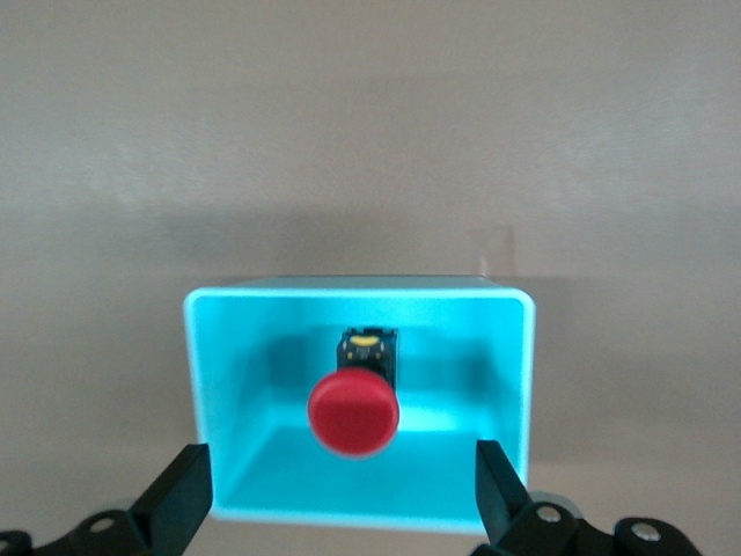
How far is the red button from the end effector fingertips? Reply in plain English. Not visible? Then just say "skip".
Close to 20 millimetres.

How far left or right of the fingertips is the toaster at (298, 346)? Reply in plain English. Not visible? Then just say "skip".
skip

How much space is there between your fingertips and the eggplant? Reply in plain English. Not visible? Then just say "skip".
skip

